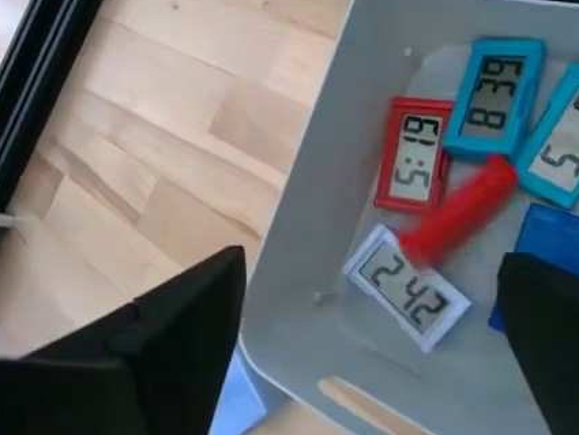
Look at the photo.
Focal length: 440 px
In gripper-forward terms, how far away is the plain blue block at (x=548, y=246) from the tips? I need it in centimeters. Approximately 7.9 cm.
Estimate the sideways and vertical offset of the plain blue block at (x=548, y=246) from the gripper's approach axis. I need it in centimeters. Right 8.5 cm, down 3.7 cm.
